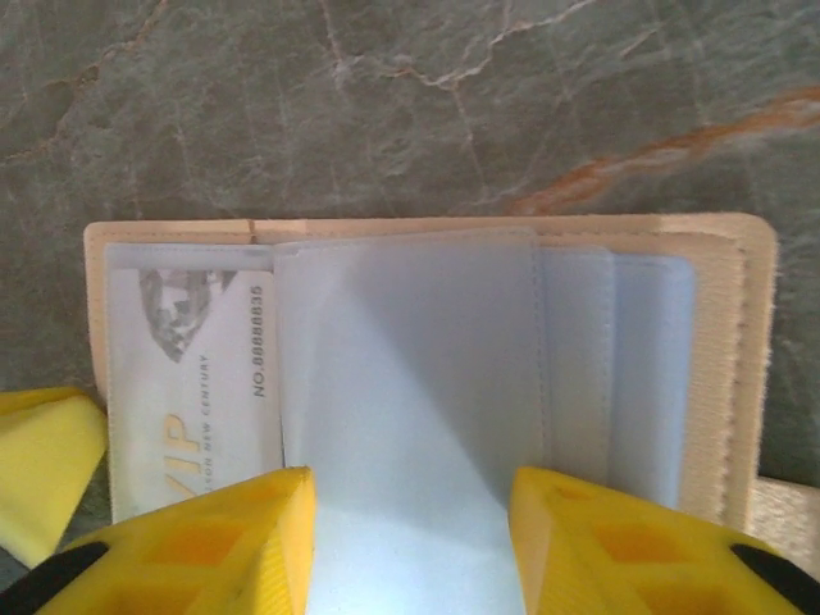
Query: To slide the pale blue credit card at 192,372 toward the centre of the photo, which side of it should I push, right or left?
Result: left
Query: Would you be wrong to say the card holder at 737,372 is in neither the centre nor the right of the picture?
Result: yes
Query: To centre the pale blue credit card at 192,372 by trimming the frame, which side should I trim, left or right?
Result: right
